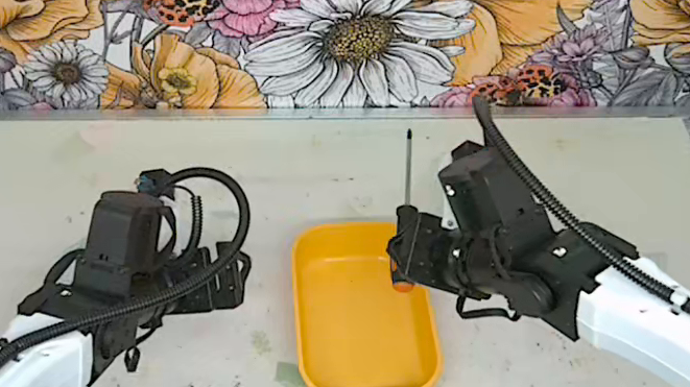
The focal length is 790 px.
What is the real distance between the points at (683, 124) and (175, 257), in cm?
88.8
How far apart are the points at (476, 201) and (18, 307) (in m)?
0.377
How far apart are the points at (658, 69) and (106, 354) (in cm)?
97.1
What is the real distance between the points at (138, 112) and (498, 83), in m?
0.577
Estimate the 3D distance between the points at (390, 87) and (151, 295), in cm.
64.1
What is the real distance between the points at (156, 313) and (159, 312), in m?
0.004
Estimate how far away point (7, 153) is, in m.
1.200
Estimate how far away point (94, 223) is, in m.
0.678
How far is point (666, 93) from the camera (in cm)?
126.7
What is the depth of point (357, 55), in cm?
120.0
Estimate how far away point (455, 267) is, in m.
0.720
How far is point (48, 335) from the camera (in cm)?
57.7
